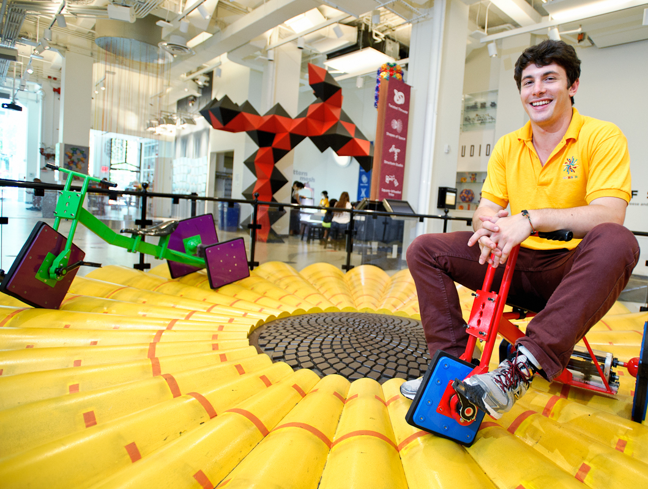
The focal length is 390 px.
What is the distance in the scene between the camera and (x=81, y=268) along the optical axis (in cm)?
402

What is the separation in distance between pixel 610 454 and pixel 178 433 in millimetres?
1229

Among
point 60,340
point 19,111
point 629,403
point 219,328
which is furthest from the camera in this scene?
point 19,111

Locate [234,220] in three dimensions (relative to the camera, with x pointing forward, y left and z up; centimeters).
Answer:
(437, 99, 26)

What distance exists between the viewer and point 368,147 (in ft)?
24.3

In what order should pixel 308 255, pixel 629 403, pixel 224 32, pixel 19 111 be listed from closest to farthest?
pixel 629 403, pixel 308 255, pixel 224 32, pixel 19 111

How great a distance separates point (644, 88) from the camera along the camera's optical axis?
23.2 feet

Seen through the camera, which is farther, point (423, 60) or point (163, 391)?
point (423, 60)

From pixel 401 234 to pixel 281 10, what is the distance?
18.4 feet

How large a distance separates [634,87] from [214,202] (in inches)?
321

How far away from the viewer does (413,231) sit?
5617 millimetres

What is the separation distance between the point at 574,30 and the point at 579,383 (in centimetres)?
832

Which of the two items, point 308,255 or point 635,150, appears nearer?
point 308,255

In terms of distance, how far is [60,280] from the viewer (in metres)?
2.32

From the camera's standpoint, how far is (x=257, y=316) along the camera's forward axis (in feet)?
8.32

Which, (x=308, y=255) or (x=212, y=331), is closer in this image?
(x=212, y=331)

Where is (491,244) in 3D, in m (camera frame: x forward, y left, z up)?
(1.19, -0.52, 0.00)

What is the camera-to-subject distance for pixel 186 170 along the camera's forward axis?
49.7 feet

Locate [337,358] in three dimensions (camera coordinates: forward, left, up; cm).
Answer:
(192, -7, -56)

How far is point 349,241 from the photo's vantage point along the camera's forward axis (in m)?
4.60

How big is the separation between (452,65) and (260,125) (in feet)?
12.6

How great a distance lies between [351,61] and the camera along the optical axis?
1041 centimetres

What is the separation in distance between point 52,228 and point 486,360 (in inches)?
96.7
